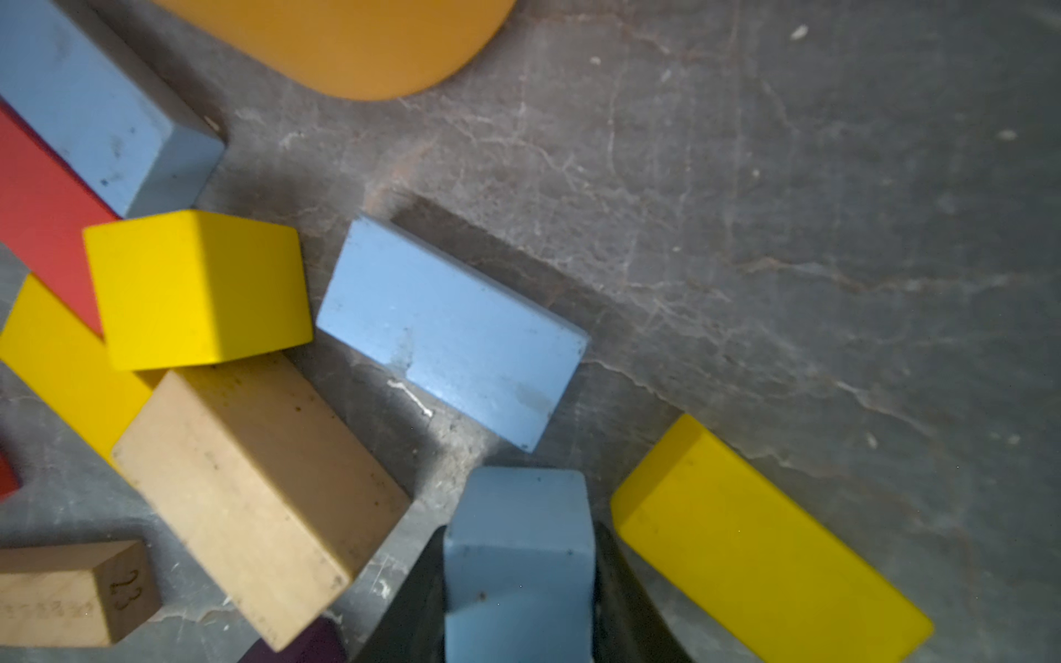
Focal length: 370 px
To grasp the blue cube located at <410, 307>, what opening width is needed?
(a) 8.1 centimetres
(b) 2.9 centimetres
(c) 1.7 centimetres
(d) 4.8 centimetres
(b) 2.9 centimetres
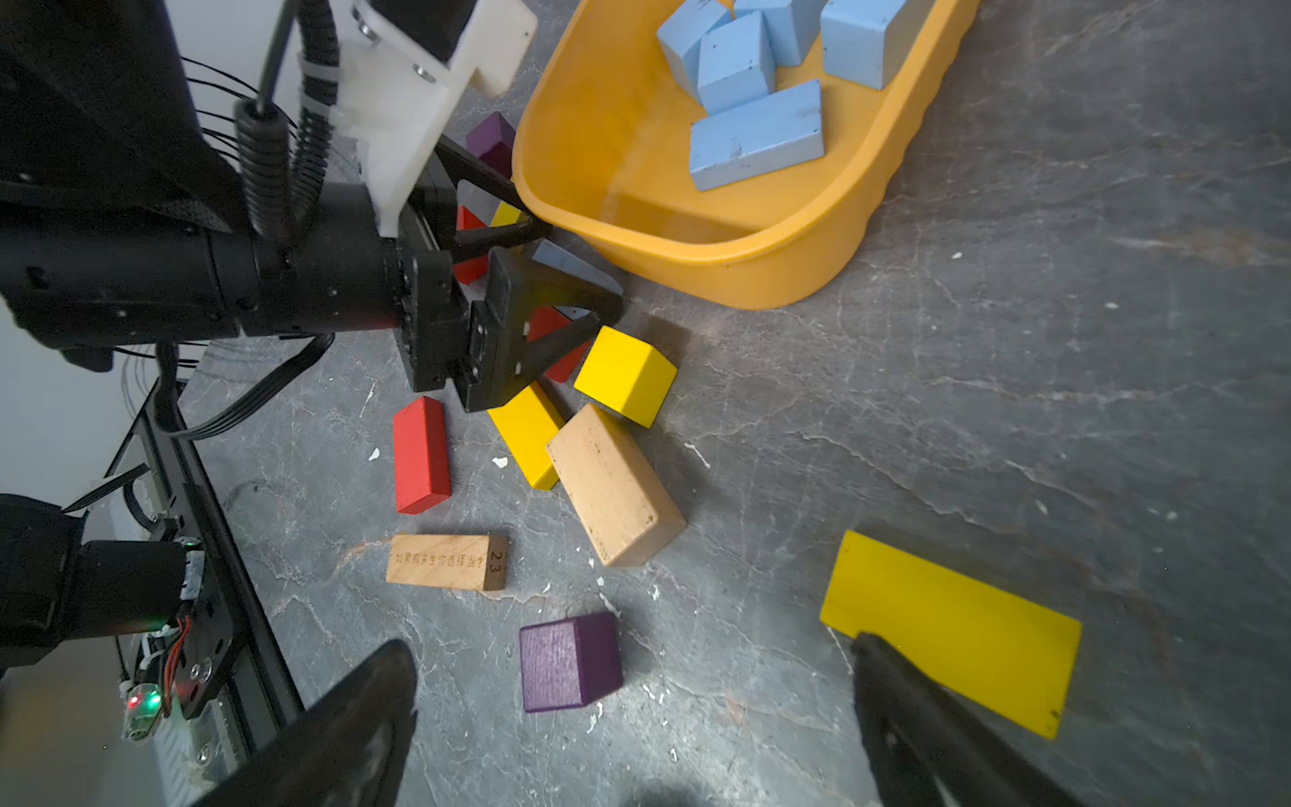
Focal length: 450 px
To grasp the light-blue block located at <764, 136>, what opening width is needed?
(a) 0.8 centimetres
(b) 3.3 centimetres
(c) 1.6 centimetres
(b) 3.3 centimetres
